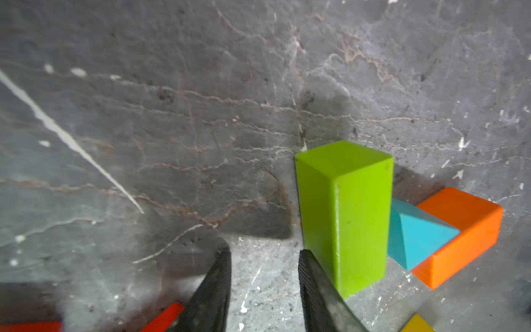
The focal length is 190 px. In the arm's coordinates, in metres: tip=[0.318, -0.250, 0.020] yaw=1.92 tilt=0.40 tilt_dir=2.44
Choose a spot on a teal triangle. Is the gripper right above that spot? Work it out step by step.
Teal triangle: at (424, 233)
Where the gripper would land: (260, 255)
Error right in the picture: about 0.076 m
Error up in the picture: about 0.016 m
Picture right, in the arm's axes = (cos(yaw), sin(yaw)) = (cos(1.92), sin(1.92)) = (-0.342, 0.940)
Picture up, in the arm's axes = (-sin(yaw), cos(yaw)) = (-0.940, -0.342)
Move = error right * picture right + error up * picture up = 0.076 * (-0.342, 0.940) + 0.016 * (-0.940, -0.342) = (-0.041, 0.066) m
Target = tip + move = (0.318, -0.250) + (-0.041, 0.066) = (0.277, -0.184) m
Length of the move = sqrt((-0.041)^2 + 0.066^2) = 0.078 m
Lined up (within 0.02 m)? 0.078 >= 0.02, so no
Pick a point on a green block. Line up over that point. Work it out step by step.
Green block: at (343, 171)
Where the gripper would land: (260, 255)
Error right in the picture: about 0.023 m
Error up in the picture: about 0.052 m
Picture right, in the arm's axes = (cos(yaw), sin(yaw)) = (cos(1.92), sin(1.92)) = (-0.342, 0.940)
Picture up, in the arm's axes = (-sin(yaw), cos(yaw)) = (-0.940, -0.342)
Move = error right * picture right + error up * picture up = 0.023 * (-0.342, 0.940) + 0.052 * (-0.940, -0.342) = (-0.057, 0.004) m
Target = tip + move = (0.318, -0.250) + (-0.057, 0.004) = (0.261, -0.246) m
Length of the move = sqrt((-0.057)^2 + 0.004^2) = 0.057 m
Lined up already (within 0.02 m)? 0.057 >= 0.02, so no
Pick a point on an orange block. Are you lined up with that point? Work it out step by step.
Orange block: at (471, 213)
Where the gripper would land: (260, 255)
Error right in the picture: about 0.128 m
Error up in the picture: about 0.012 m
Picture right, in the arm's axes = (cos(yaw), sin(yaw)) = (cos(1.92), sin(1.92)) = (-0.342, 0.940)
Picture up, in the arm's axes = (-sin(yaw), cos(yaw)) = (-0.940, -0.342)
Move = error right * picture right + error up * picture up = 0.128 * (-0.342, 0.940) + 0.012 * (-0.940, -0.342) = (-0.055, 0.116) m
Target = tip + move = (0.318, -0.250) + (-0.055, 0.116) = (0.263, -0.134) m
Length of the move = sqrt((-0.055)^2 + 0.116^2) = 0.128 m
Lined up (within 0.02 m)? 0.128 >= 0.02, so no
